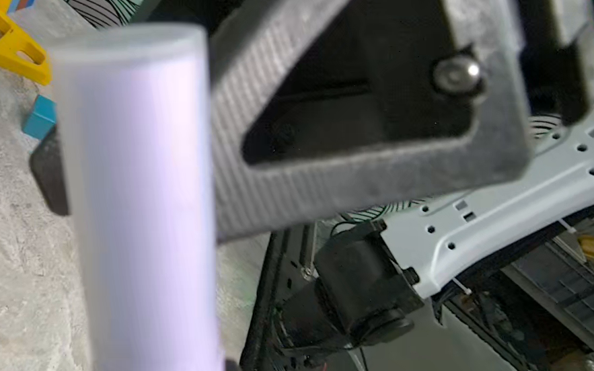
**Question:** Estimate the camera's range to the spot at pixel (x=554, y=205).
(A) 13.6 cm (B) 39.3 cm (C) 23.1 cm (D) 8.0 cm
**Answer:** B

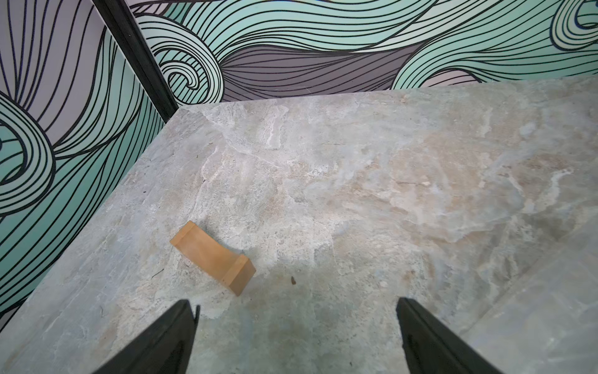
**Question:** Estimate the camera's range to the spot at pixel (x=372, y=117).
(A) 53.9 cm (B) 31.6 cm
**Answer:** B

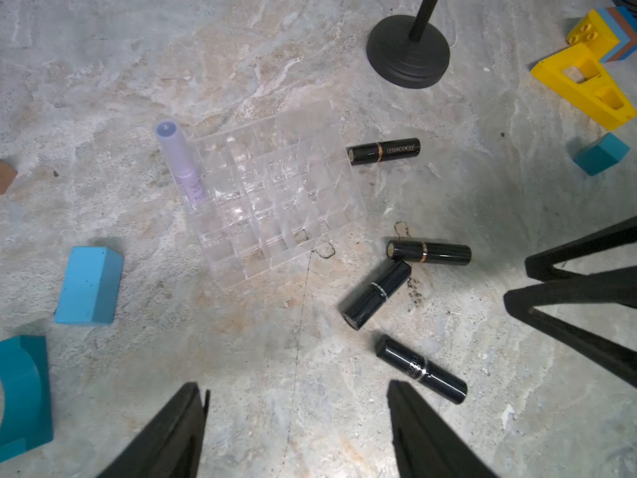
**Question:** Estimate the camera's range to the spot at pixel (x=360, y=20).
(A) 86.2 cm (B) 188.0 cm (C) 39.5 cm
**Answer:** C

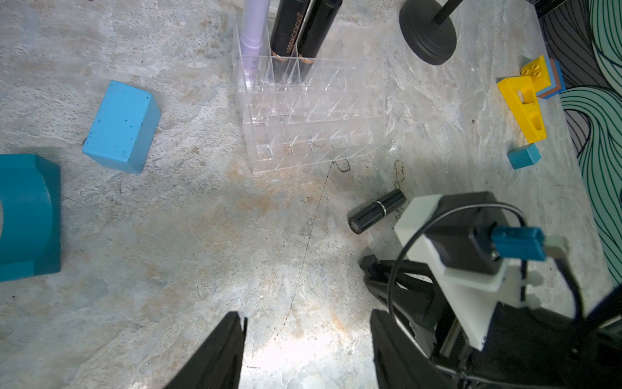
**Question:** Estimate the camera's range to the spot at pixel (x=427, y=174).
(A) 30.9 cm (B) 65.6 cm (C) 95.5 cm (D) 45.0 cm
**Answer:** A

